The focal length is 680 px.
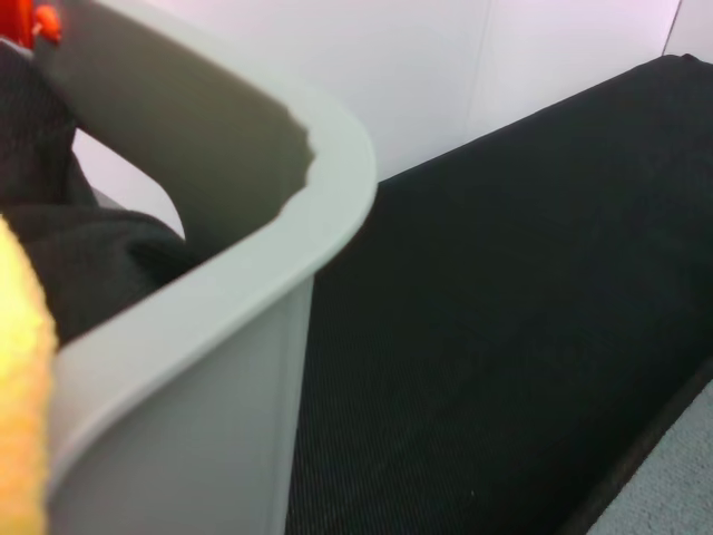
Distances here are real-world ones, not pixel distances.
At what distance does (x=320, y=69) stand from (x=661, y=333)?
25.3cm

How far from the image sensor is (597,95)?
0.674 metres

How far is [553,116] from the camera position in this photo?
62.4 cm

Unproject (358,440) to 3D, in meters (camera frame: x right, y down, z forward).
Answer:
(0.004, 0.077, 0.309)

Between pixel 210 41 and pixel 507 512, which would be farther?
pixel 507 512

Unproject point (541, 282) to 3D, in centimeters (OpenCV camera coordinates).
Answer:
(11.8, 0.7, 41.5)

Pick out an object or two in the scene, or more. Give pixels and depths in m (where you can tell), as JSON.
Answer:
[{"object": "tablecloth", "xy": [501, 336], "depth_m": 0.373}, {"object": "white wall", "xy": [446, 68], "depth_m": 0.510}, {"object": "yellow cloth", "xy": [19, 402]}]

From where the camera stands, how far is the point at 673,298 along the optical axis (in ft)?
1.356

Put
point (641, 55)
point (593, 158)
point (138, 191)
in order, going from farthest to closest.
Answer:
point (641, 55), point (593, 158), point (138, 191)

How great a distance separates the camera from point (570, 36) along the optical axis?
625mm

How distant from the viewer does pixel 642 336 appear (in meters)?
0.382

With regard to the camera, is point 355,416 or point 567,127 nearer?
point 355,416

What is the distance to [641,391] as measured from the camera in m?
0.347

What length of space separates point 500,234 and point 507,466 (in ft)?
0.625

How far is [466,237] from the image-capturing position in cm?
45.0

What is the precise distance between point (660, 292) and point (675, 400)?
9.2 cm

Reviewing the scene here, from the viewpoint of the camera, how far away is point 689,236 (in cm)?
47.1

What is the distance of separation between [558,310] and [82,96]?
0.299 meters
